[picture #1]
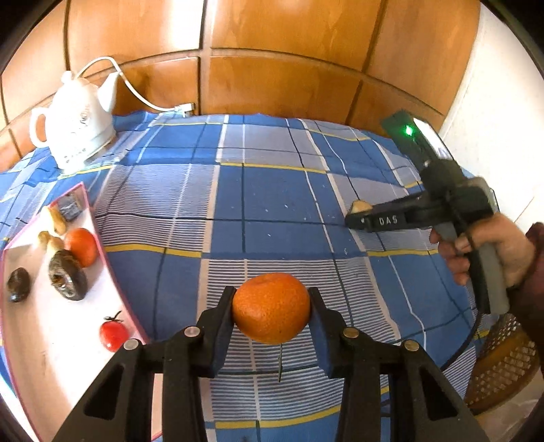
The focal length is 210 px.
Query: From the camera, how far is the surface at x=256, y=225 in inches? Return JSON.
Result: {"value_in": 9}
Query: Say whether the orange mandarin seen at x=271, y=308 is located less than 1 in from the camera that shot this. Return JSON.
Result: {"value": false}
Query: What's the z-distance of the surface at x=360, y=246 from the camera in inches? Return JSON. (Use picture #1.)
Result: {"value_in": 9}
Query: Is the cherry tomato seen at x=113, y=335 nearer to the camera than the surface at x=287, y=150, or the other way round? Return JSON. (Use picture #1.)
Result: {"value": "cherry tomato seen at x=113, y=335"}
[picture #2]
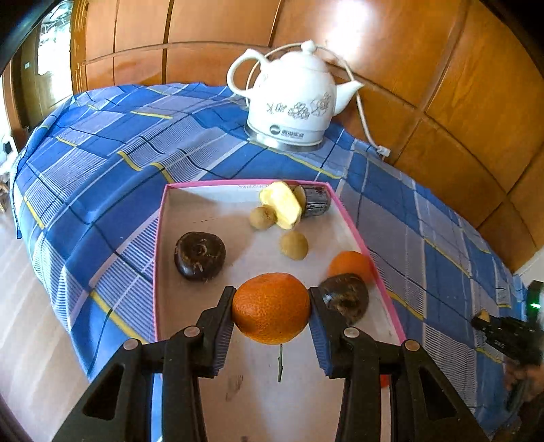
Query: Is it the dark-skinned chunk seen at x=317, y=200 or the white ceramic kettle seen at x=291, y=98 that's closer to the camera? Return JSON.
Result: {"value": "dark-skinned chunk"}
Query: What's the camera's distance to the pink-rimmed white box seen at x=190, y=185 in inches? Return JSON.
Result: {"value_in": 8}
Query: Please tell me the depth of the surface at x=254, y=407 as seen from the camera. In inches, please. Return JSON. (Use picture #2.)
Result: {"value_in": 5}
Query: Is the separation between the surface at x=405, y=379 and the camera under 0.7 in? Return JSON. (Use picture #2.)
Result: {"value": false}
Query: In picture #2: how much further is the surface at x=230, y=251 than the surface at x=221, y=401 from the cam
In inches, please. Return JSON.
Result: {"value_in": 3}
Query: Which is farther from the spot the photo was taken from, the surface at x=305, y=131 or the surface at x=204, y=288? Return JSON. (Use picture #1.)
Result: {"value": "surface at x=305, y=131"}
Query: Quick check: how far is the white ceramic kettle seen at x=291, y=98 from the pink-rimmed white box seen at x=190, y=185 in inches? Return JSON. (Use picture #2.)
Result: {"value_in": 8}
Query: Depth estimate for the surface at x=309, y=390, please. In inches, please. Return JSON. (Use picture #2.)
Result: {"value_in": 5}
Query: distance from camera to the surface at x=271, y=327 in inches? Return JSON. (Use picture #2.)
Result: {"value_in": 3}
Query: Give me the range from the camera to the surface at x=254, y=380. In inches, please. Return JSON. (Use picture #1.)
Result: {"value_in": 5}
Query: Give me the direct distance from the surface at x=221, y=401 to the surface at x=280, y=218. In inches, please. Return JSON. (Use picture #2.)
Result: {"value_in": 7}
